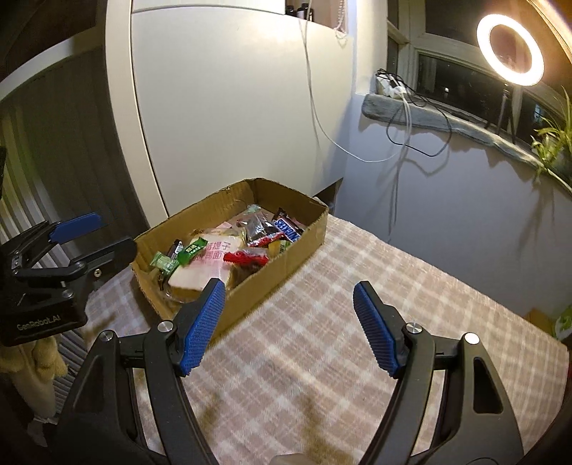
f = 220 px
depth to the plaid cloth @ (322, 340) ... 21.9 cm
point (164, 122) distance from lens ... 26.8 cm
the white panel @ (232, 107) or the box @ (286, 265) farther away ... The white panel
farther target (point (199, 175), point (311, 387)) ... Point (199, 175)
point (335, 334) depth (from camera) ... 22.3 cm
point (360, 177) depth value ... 75.2 cm
